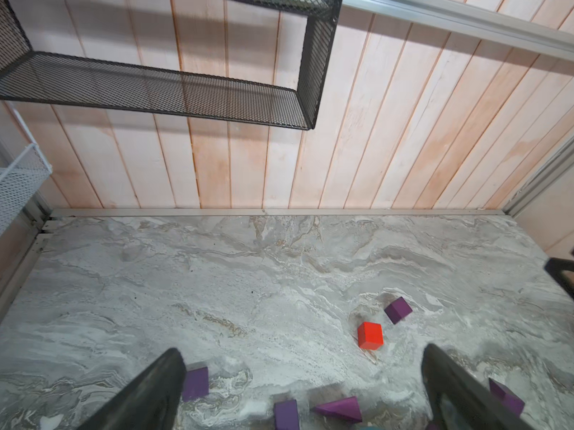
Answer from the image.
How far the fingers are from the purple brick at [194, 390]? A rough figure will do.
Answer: 289 millimeters
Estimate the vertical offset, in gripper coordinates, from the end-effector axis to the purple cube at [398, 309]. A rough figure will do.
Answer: down 224 millimeters
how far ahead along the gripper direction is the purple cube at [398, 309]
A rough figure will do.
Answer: 237 millimeters
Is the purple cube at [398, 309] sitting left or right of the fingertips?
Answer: right
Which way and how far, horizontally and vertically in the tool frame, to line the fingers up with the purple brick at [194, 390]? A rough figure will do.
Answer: left 135 millimeters, then down 227 millimeters
